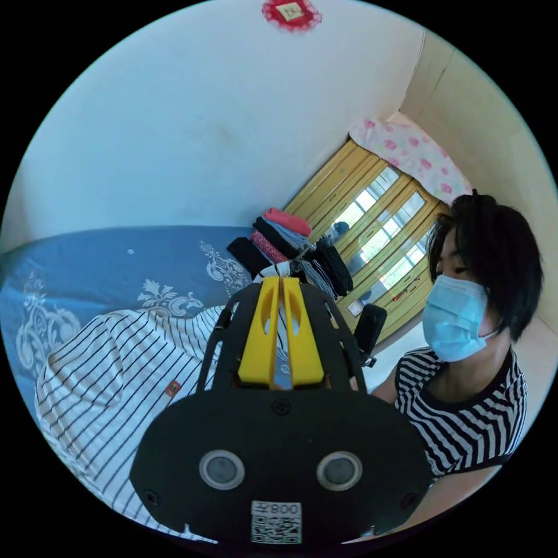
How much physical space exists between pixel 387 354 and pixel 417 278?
138.0cm

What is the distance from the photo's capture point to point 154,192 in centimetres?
63.1

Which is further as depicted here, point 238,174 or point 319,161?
point 319,161

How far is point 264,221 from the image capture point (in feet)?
4.896

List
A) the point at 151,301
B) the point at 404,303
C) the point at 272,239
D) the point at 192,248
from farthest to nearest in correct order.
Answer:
the point at 404,303
the point at 272,239
the point at 192,248
the point at 151,301

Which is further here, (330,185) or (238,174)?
(330,185)

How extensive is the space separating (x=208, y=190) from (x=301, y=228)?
89.4 centimetres

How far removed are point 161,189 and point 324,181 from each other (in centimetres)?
193.3

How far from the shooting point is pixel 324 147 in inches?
58.77

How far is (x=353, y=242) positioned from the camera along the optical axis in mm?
2054

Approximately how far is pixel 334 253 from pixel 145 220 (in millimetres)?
1574

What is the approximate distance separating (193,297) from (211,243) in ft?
1.797

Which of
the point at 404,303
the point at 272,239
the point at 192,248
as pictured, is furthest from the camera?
the point at 404,303

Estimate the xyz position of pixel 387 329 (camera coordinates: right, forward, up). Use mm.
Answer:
(1803, 2373, -748)

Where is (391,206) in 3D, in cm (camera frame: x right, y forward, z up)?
(141.1, 167.7, 101.4)

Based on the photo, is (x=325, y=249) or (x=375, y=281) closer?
(x=325, y=249)

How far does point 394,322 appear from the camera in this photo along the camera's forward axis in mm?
2287

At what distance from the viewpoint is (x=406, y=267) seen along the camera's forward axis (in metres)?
1.928

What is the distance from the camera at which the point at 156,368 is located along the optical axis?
0.376 meters

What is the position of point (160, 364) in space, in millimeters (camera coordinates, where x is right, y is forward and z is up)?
(-381, 392, -248)

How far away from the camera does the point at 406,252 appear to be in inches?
72.46

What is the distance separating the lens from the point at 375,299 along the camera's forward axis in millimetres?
2260

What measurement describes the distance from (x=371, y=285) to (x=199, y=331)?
230.5cm
